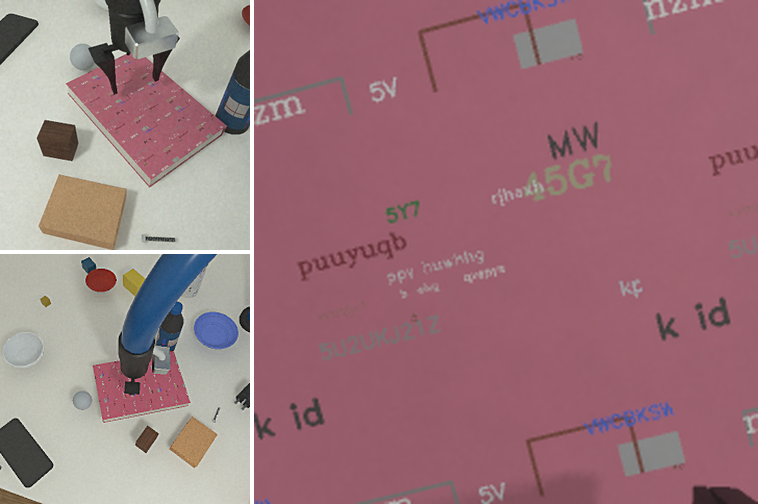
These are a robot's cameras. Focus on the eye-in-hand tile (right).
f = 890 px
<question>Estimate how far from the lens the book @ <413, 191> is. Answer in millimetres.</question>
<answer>around 142 mm</answer>
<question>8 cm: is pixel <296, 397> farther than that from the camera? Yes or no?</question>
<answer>yes</answer>
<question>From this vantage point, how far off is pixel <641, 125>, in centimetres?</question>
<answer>around 14.0 cm</answer>
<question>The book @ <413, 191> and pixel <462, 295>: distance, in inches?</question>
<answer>around 0.7 in</answer>
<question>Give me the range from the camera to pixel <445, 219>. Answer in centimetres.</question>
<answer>around 14.2 cm</answer>
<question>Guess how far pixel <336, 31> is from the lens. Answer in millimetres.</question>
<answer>around 139 mm</answer>
